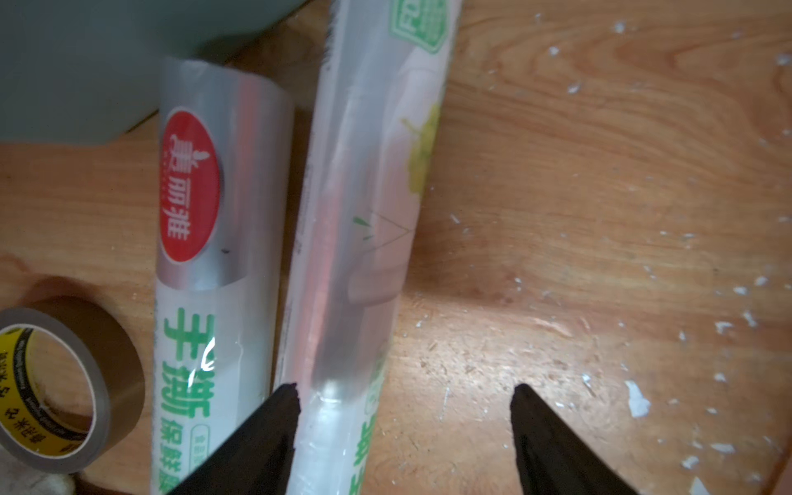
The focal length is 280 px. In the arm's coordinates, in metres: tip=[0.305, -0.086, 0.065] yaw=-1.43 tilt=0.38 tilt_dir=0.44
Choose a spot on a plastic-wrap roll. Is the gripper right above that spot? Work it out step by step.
Plastic-wrap roll: at (227, 112)
Spot straight below the gripper: (411, 330)
Error right in the image ~ -0.064 m
Error up in the image ~ 0.093 m
Image right, in the arm's axes = (cos(yaw), sin(yaw)) = (cos(-1.43), sin(-1.43)) = (0.140, -0.990)
Image up, in the arm's axes = (-sin(yaw), cos(yaw)) = (0.990, 0.140)
Move = error right * image right + error up * image up = -0.064 * (0.140, -0.990) + 0.093 * (0.990, 0.140) = (0.083, 0.076) m
Goal = tip + move = (0.305, -0.086) + (0.083, 0.076) = (0.388, -0.010) m
Distance to move = sqrt(0.083**2 + 0.076**2) = 0.113 m
Lined up (within 0.02 m)? 0.113 >= 0.02, so no
